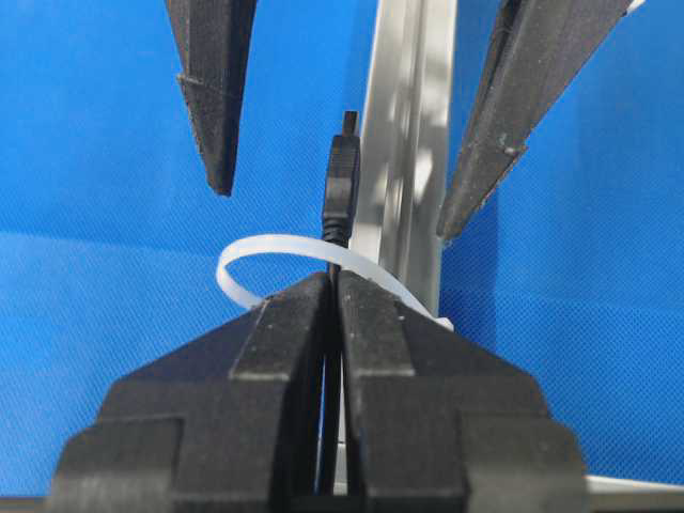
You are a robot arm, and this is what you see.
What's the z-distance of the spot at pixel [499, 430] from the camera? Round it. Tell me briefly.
Estimated at 0.07 metres.
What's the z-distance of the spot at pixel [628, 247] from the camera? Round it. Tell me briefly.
Estimated at 0.25 metres.
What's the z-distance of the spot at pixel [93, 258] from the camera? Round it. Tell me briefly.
Estimated at 0.24 metres.
